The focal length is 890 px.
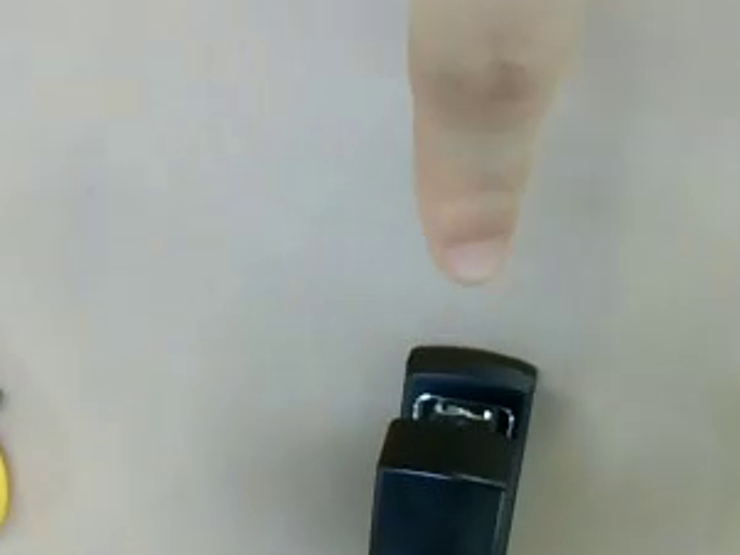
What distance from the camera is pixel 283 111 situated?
0.736ft

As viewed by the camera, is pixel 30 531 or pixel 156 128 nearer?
pixel 156 128

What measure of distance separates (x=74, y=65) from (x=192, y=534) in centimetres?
13.6

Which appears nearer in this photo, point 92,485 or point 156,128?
point 156,128

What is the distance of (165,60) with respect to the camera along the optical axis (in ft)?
0.750

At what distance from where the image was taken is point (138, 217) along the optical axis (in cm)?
23.7

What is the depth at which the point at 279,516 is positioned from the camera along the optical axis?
0.242m

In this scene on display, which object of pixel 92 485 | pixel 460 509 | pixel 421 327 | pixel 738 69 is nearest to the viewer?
pixel 460 509

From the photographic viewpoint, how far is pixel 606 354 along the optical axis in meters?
0.217

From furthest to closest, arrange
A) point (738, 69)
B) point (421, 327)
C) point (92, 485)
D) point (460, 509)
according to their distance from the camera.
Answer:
1. point (92, 485)
2. point (421, 327)
3. point (738, 69)
4. point (460, 509)

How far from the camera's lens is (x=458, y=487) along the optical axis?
172mm

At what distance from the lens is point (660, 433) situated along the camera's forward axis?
0.217 metres

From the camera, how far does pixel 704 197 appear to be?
206 millimetres

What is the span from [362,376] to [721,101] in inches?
4.49

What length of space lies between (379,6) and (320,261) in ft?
0.216

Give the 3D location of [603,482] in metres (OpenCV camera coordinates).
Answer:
(0.060, 0.053, 0.222)

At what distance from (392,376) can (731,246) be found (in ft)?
0.302

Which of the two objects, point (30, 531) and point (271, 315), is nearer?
point (271, 315)

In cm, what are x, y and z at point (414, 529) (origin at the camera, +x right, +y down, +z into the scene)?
(0.8, 5.1, 17.7)

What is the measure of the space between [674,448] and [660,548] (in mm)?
29

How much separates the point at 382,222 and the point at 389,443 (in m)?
0.064

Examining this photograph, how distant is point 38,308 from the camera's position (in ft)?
0.814

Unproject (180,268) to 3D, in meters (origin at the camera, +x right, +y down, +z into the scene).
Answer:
(-0.051, -0.003, 0.236)
